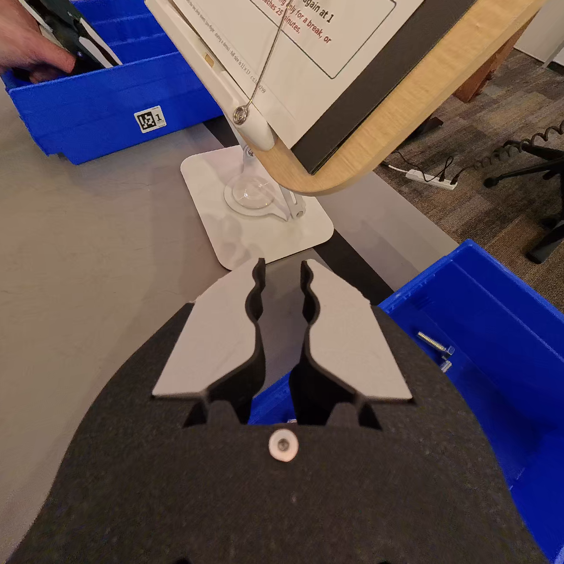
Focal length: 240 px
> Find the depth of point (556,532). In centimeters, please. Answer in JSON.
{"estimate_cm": 18}
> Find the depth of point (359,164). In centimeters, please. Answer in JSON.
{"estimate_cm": 13}
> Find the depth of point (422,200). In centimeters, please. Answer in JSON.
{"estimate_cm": 140}
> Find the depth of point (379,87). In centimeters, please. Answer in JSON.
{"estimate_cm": 12}
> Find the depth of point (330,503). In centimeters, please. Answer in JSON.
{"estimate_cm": 4}
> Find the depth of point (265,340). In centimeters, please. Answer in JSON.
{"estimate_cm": 26}
